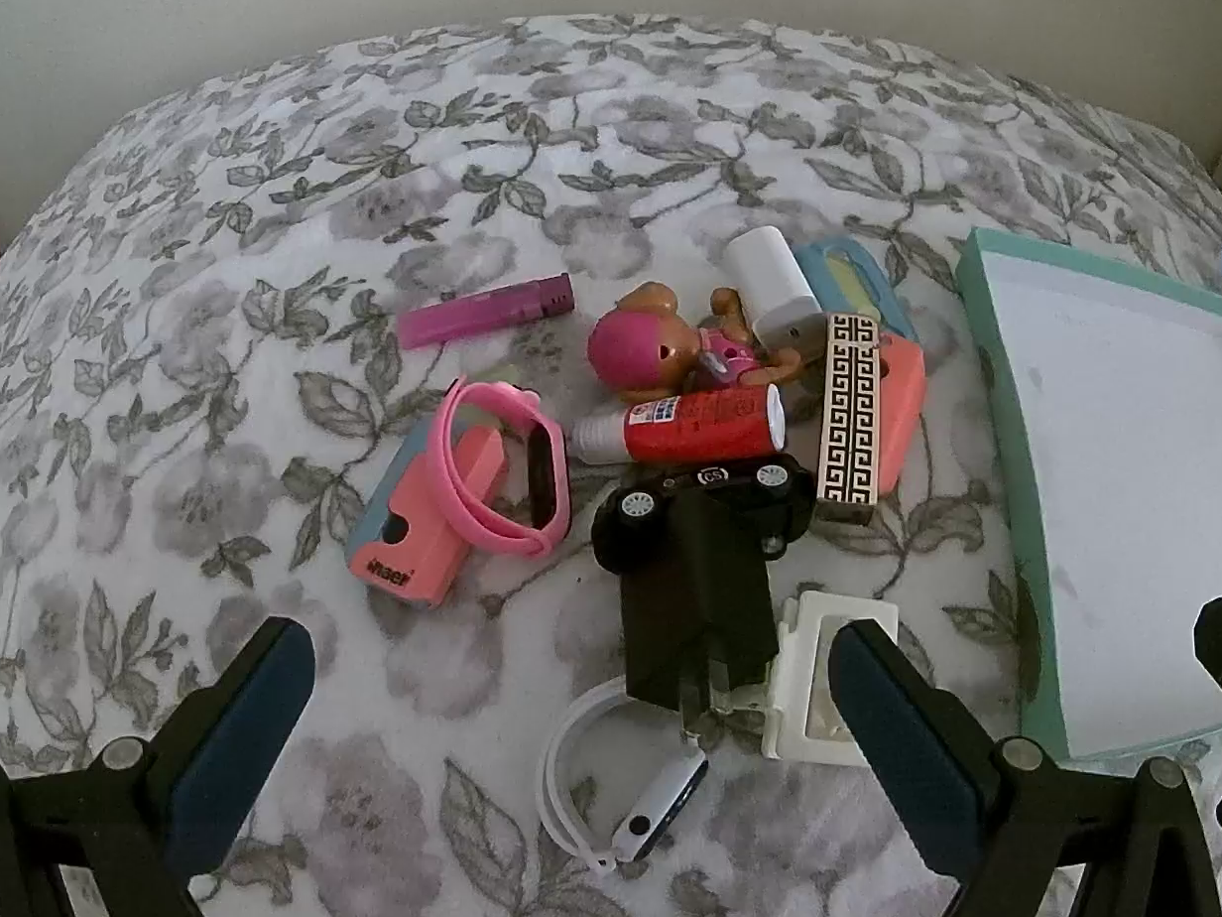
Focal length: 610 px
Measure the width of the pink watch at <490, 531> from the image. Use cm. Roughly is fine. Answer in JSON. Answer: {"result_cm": 5}
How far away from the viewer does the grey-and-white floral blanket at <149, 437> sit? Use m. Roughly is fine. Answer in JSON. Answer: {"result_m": 0.27}
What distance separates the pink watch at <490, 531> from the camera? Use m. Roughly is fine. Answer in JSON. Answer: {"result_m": 0.19}
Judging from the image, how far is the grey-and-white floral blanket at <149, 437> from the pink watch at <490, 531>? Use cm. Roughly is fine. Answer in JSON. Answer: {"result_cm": 22}
